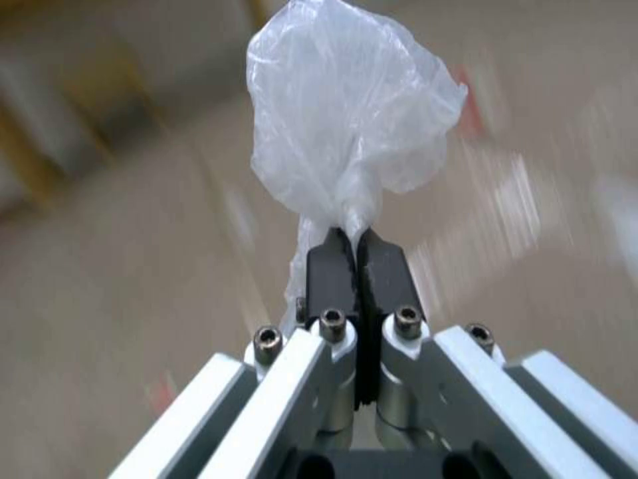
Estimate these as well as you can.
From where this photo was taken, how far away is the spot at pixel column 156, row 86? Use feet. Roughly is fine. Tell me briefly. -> Approximately 6 feet.
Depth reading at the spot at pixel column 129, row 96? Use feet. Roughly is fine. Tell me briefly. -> Approximately 6 feet.
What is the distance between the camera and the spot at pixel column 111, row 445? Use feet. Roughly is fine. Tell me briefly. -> Around 2 feet.
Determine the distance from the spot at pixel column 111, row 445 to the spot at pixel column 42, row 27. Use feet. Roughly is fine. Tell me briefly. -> Roughly 5 feet.
